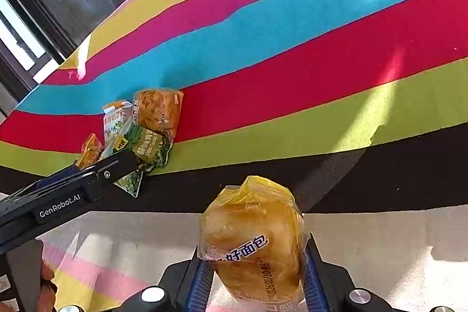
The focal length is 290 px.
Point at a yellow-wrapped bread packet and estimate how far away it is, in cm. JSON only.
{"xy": [251, 232], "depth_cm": 9.3}
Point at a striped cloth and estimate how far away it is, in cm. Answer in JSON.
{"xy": [416, 43], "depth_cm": 15.5}
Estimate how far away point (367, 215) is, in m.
0.13
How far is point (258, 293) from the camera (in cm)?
10.6
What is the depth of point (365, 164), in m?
0.15
